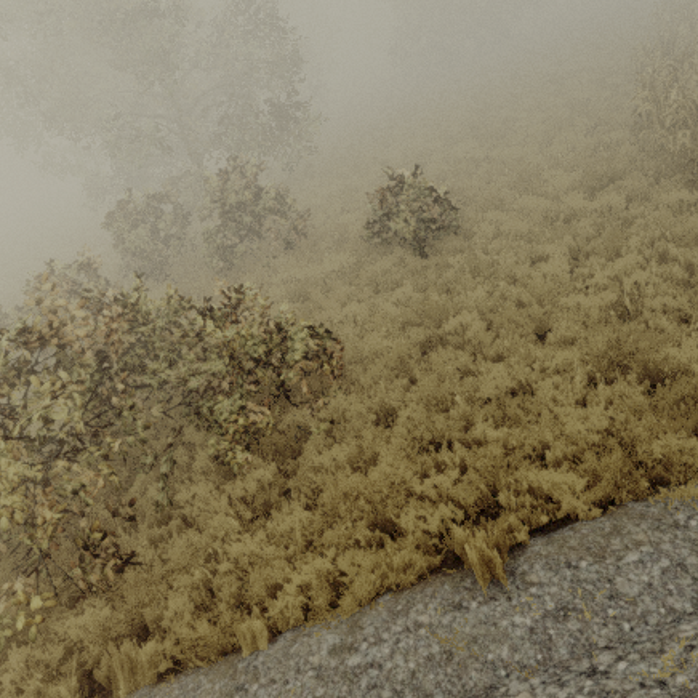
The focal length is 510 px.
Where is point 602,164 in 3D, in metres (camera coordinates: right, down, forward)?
(6.03, -4.45, 12.21)

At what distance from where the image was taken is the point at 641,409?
6.07 meters

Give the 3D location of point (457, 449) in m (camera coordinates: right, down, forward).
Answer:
(1.32, 1.21, 6.50)

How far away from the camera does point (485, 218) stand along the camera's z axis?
1200cm

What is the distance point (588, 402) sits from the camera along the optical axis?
256 inches

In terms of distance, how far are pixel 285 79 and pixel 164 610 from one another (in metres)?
24.0

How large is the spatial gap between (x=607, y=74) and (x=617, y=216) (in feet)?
49.4

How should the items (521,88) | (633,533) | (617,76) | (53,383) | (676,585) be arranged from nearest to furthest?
(676,585)
(633,533)
(53,383)
(617,76)
(521,88)

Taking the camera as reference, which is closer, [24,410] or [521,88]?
[24,410]

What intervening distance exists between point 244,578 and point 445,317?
16.9ft

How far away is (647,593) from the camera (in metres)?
4.27

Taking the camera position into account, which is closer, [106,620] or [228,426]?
[106,620]

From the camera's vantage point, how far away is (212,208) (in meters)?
14.2

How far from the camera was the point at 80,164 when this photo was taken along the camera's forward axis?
26.2m

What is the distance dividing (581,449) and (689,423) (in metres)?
1.07

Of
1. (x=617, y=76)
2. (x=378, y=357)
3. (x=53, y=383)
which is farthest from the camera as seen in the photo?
(x=617, y=76)

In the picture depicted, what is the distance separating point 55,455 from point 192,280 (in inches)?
395

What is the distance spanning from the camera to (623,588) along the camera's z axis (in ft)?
14.3

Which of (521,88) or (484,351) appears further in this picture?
(521,88)

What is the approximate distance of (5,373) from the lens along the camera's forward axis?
6.46m

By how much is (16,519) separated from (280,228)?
41.0 feet

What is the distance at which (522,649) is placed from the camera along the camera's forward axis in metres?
4.19
